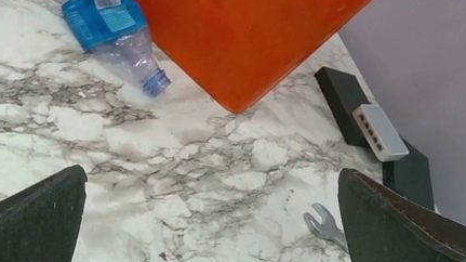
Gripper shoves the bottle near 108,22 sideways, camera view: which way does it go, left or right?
left
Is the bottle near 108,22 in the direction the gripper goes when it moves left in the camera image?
yes
